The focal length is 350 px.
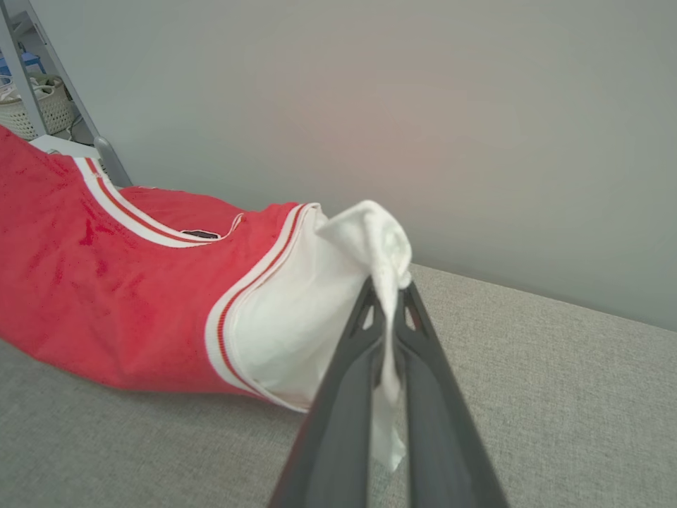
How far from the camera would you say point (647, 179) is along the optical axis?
0.302 meters

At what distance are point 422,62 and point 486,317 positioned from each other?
26.2cm

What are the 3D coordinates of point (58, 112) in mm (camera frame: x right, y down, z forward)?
(-890, -452, 1165)

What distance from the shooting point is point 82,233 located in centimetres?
28.1

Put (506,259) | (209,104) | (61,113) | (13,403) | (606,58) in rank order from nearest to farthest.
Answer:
(13,403) → (606,58) → (506,259) → (209,104) → (61,113)

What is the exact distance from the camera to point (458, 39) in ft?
1.027

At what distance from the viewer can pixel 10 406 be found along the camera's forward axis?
226 millimetres

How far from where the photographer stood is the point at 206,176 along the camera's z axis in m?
0.667

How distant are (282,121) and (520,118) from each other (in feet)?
1.015

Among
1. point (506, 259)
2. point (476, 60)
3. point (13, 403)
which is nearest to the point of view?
point (13, 403)

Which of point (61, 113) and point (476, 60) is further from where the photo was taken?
point (61, 113)

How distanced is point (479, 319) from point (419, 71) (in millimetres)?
260

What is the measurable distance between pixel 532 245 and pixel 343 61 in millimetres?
319

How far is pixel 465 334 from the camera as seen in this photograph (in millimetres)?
258

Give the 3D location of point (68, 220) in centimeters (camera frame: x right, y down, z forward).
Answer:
(-20.7, -2.6, 28.3)

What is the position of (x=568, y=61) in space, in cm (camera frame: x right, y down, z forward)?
(20.1, -16.9, 27.8)

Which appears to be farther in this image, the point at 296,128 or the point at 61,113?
the point at 61,113

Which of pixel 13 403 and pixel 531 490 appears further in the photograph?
pixel 13 403

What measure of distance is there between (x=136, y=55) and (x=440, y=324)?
0.600m

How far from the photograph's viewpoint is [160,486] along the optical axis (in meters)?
0.191

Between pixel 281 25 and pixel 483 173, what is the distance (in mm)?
287

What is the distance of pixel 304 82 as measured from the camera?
1.413 feet

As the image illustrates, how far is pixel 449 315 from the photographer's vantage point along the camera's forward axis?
273 mm
